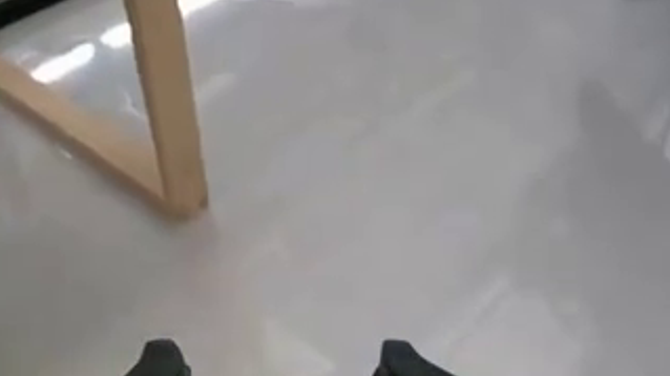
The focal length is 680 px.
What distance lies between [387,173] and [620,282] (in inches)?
4.46

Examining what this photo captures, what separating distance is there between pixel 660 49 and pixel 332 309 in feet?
0.88

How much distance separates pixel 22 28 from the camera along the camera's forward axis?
473mm

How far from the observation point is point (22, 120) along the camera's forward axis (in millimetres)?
386

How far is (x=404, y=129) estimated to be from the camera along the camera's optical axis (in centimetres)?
37.7

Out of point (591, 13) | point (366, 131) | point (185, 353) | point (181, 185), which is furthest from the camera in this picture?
point (591, 13)

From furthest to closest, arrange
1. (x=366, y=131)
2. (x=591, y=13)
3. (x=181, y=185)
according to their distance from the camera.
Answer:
1. (x=591, y=13)
2. (x=366, y=131)
3. (x=181, y=185)

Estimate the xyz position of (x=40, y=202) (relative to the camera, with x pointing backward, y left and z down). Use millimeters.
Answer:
(-331, 151, 7)

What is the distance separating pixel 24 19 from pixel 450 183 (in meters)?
0.34

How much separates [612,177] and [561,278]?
7.3 cm

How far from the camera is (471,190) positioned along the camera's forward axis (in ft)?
1.12

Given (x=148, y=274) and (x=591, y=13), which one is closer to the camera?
(x=148, y=274)

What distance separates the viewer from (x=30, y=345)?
26.4 centimetres

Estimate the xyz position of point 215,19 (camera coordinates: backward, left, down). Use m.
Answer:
(-0.472, 0.083, -0.114)

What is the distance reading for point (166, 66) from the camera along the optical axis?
0.28 metres

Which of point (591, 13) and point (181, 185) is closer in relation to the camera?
point (181, 185)

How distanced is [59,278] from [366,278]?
0.14 meters

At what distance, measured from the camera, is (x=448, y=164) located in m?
0.35

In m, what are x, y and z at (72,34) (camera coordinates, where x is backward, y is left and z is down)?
(-0.463, 0.183, -0.108)

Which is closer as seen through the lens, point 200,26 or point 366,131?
point 366,131

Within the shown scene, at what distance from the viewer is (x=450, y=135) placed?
0.37 m

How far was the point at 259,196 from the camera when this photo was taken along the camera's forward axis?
33.6cm

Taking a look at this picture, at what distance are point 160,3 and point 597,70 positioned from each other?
261 mm
